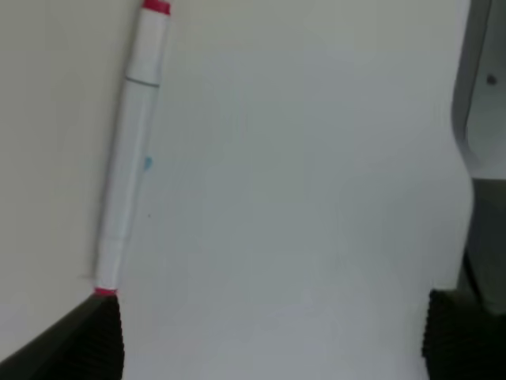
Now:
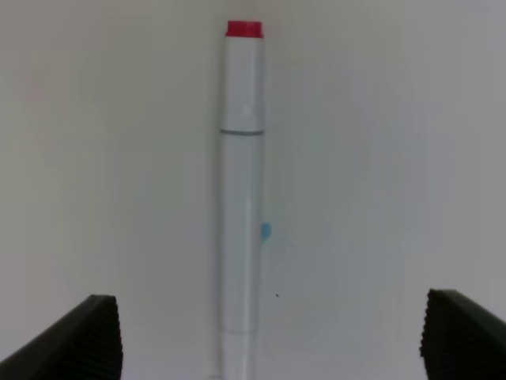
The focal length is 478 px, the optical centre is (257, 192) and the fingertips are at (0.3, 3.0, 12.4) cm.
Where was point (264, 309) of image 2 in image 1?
[137, 223]
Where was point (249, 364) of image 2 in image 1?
[119, 265]
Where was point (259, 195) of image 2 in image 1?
[148, 134]
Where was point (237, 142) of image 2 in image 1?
[138, 88]
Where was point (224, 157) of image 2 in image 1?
[124, 98]
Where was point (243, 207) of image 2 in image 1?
[134, 139]
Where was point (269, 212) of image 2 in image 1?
[153, 149]
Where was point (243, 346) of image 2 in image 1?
[117, 249]
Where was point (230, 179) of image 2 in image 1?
[127, 116]
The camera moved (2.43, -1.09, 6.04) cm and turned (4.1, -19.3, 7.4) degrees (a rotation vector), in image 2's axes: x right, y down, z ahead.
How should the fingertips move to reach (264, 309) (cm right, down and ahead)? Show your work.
Match in image 1: (137, 223)
Lens distortion: small
With the camera's turn undone = (137, 223) rotated by (-4.1, 19.3, -7.4) degrees = (307, 261)
Parallax in y = 261 - 309 = -48 px
Pixels from centre = 261 - 192 = 69 px
Depth = (focal length × move down - pixels from centre × move ahead) / parallax = (478 × (-1.09) - 69 × 6.04) / (-48) = (-521.02 - 416.76) / (-48) = -937.78 / (-48) = 19.5 cm
Right of the camera = (x - centre x) × depth / focal length = (264 - 257) × 19.5 / 478 = 0.3 cm
Down from the camera = (y - centre y) × depth / focal length = (309 - 192) × 19.5 / 478 = 4.8 cm
From the fingertips = (right, down, depth) - fingertips = (0.3, 4.8, 19.5) - (0.3, 3.0, 12.4) = (0.0, 1.8, 7.1) cm
If I closed now, would that point be between the fingertips? no
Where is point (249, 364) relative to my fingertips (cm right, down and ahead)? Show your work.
Match in image 1: (119, 265)
Lens distortion: small
With the camera's turn undone = (119, 265) rotated by (-4.1, 19.3, -7.4) degrees = (295, 304)
Parallax in y = 304 - 364 = -60 px
Pixels from centre = 304 - 192 = 112 px
Depth = (focal length × move down - pixels from centre × move ahead) / parallax = (478 × (-1.09) - 112 × 6.04) / (-60) = (-521.02 - 676.48) / (-60) = -1197.5 / (-60) = 20.0 cm
Right of the camera = (x - centre x) × depth / focal length = (249 - 257) × 20.0 / 478 = -0.3 cm
Down from the camera = (y - centre y) × depth / focal length = (364 - 192) × 20.0 / 478 = 7.2 cm
From the fingertips = (right, down, depth) - fingertips = (-0.3, 7.2, 20.0) - (0.3, 3.0, 12.4) = (-0.6, 4.2, 7.6) cm
If I closed now, would that point be between the fingertips? no
